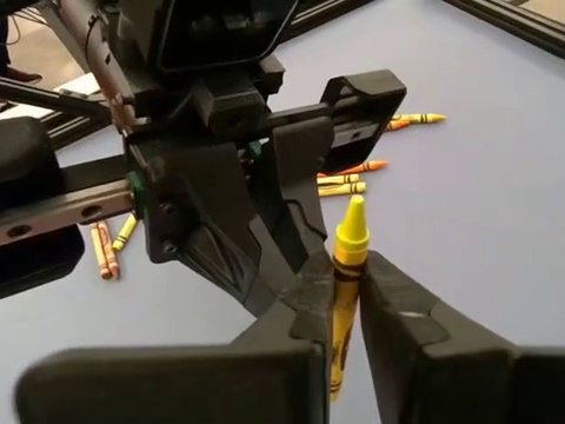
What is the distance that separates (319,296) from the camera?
3.00 inches

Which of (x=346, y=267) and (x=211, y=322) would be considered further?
(x=211, y=322)

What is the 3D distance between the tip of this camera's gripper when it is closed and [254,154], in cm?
6.4

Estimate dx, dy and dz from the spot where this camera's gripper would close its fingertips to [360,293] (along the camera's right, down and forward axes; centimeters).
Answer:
(0.3, 0.3, -1.1)

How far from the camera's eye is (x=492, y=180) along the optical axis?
328 mm

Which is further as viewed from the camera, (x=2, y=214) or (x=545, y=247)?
(x=545, y=247)

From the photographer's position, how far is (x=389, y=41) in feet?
1.65

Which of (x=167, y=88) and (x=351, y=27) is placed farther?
(x=351, y=27)

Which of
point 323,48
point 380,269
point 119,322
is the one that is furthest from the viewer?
point 323,48

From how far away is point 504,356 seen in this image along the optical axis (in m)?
0.04

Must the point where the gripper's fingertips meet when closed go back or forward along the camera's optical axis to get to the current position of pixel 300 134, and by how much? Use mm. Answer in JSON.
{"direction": "forward", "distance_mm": 38}

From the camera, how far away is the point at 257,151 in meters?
0.15

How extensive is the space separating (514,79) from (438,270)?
0.25m

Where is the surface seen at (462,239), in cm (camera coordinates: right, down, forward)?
(14.7, 2.3, 30.4)

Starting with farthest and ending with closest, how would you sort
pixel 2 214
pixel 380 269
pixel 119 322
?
pixel 119 322
pixel 2 214
pixel 380 269

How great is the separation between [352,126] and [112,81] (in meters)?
0.10

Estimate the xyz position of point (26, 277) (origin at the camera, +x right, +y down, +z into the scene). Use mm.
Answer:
(-88, 22, 136)

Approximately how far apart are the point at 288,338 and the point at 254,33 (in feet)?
0.37

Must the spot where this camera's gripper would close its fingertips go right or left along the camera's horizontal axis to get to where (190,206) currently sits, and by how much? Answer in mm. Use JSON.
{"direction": "left", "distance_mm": 50}

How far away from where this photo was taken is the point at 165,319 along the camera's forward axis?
338mm

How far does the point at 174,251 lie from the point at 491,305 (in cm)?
23.0

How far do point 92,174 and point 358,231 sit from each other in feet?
0.31

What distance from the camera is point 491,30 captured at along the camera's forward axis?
0.46 metres

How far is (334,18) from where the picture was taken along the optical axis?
0.58m

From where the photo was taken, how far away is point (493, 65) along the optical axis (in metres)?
0.42

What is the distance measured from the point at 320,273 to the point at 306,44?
1.763 ft

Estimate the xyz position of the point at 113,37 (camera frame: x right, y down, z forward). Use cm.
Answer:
(-6.3, -6.6, 14.7)
